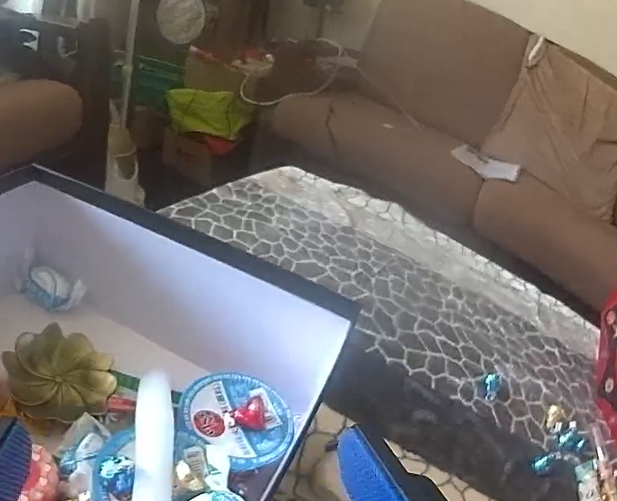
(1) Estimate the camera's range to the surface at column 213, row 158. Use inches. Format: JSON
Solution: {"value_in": 59.4}
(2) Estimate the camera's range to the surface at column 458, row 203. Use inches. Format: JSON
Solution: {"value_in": 46.5}
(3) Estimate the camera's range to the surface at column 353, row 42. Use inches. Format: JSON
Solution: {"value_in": 72.5}
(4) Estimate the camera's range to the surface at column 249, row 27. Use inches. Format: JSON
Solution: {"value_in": 73.9}
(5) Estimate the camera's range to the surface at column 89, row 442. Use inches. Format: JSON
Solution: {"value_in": 9.1}
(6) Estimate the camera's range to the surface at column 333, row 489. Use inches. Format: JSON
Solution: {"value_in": 11.3}
